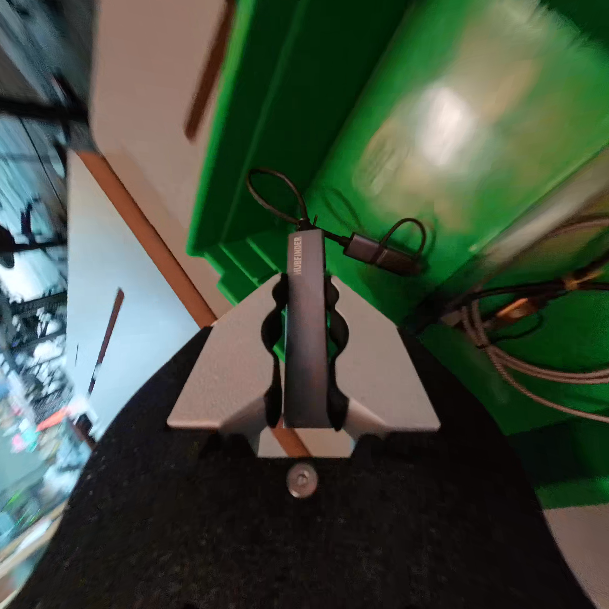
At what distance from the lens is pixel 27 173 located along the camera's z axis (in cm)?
252.7

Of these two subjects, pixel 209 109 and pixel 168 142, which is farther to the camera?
pixel 168 142

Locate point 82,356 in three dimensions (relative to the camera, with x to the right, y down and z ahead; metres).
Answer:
(-0.733, 0.174, 0.845)

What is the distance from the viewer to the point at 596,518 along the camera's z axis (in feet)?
0.65

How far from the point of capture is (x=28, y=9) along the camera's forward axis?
150.6 cm

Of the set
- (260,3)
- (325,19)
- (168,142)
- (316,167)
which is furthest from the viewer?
(168,142)

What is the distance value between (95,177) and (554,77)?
0.49 m

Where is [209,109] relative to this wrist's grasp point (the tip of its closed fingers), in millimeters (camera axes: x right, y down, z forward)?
(-93, -176, 98)

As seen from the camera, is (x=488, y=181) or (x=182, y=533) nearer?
(x=182, y=533)

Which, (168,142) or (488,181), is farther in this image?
(168,142)

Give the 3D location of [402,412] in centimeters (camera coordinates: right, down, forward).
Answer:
(2.5, 2.8, 6.7)

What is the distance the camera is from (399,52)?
0.16 meters

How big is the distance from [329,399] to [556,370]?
19.0 cm

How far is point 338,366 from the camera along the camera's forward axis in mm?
79

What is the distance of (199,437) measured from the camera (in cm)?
6.1

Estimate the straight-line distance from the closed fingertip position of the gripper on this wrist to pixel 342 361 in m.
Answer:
0.08

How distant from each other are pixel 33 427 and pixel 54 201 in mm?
3782

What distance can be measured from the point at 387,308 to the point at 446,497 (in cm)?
18.5

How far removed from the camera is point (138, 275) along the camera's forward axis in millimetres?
410

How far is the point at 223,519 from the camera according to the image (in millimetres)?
45

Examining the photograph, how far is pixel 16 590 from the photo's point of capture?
3.44m

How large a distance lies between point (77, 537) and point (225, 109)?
0.16 meters

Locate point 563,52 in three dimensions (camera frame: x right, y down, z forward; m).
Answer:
(0.126, -0.122, 0.124)

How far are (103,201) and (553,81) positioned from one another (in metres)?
0.49

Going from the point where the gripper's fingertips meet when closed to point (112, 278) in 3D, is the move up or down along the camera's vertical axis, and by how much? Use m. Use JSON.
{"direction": "up", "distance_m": 0.033}

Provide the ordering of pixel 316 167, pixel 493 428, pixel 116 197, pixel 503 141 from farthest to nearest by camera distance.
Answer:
1. pixel 116 197
2. pixel 316 167
3. pixel 503 141
4. pixel 493 428

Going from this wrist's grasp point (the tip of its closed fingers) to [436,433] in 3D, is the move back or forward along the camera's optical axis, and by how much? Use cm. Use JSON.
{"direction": "back", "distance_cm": 9.0}
